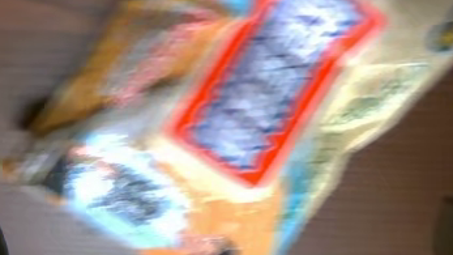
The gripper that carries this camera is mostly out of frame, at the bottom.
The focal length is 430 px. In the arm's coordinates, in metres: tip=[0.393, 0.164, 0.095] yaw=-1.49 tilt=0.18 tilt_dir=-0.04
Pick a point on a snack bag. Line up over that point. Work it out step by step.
Snack bag: at (218, 110)
Where the gripper would land: (203, 110)
Error right in the picture ≈ 0.004 m
Error up in the picture ≈ 0.014 m
Picture right, in the arm's axes = (cos(yaw), sin(yaw)) = (cos(-1.49), sin(-1.49)) = (0.081, -0.997)
Picture up, in the arm's axes = (-sin(yaw), cos(yaw)) = (0.997, 0.081)
Move = error right × picture right + error up × picture up = 0.004 × (0.081, -0.997) + 0.014 × (0.997, 0.081) = (0.014, -0.003) m
Target = tip + move = (0.393, 0.164) + (0.014, -0.003) = (0.407, 0.161) m
Length of the move = √(0.014² + (-0.003)²) = 0.014 m
Lined up already (within 0.02 m)? 0.014 < 0.02, so yes
